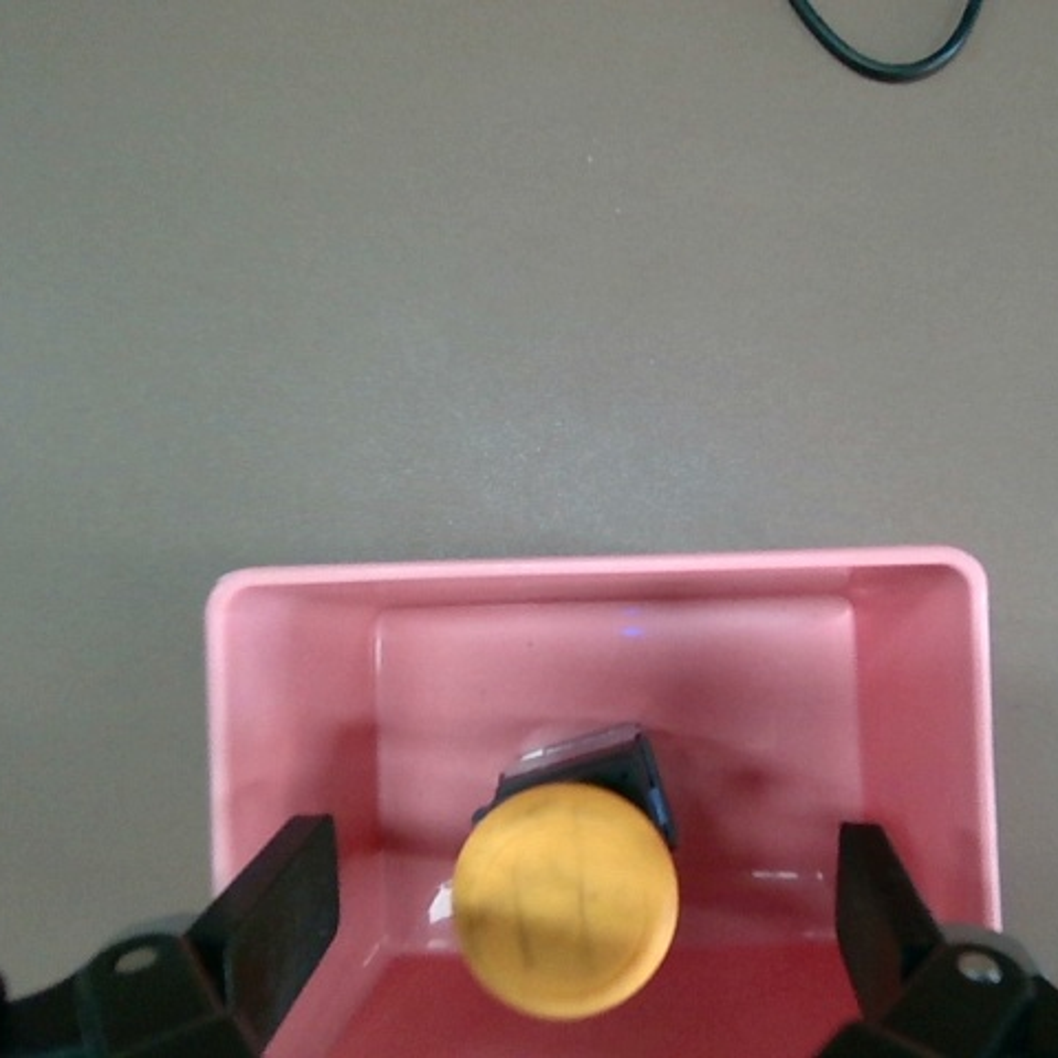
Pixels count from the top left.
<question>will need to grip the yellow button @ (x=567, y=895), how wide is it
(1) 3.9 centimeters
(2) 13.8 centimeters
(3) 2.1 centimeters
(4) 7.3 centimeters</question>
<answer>1</answer>
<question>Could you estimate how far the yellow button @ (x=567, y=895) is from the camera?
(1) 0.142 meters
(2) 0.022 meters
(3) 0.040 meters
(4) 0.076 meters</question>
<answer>1</answer>
